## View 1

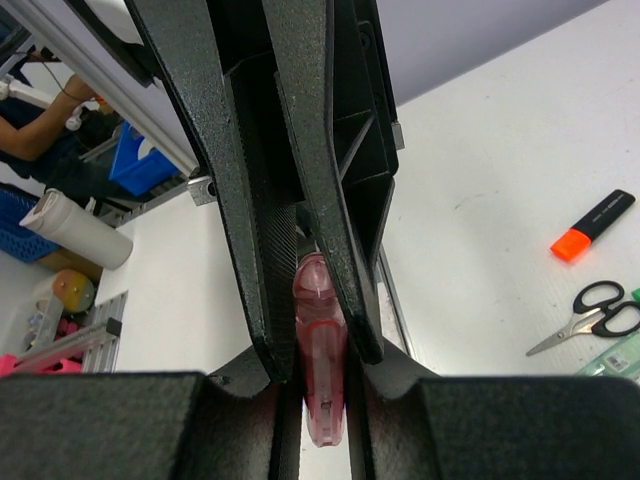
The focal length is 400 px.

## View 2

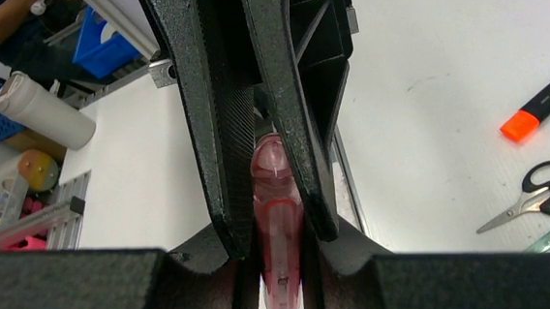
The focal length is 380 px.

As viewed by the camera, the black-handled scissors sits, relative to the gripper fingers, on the right.
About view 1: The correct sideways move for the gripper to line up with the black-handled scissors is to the right.
